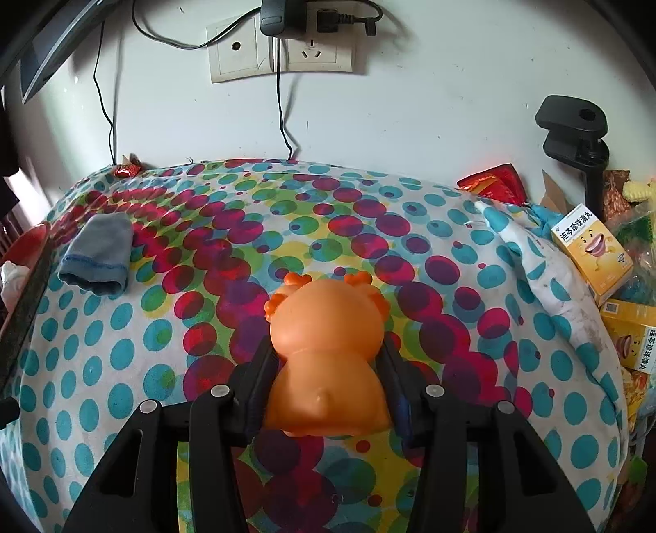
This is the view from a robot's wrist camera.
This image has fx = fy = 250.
Point to the polka-dot cloth, then give the depth in centimeters. Write "missing" for anything that's not in the picture.

(205, 287), 16.2 centimetres

Could you estimate how far the point at (380, 276) is from the camera? In centimeters, please.

16.7

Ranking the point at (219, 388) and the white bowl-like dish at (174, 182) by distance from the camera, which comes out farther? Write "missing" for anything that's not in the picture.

missing

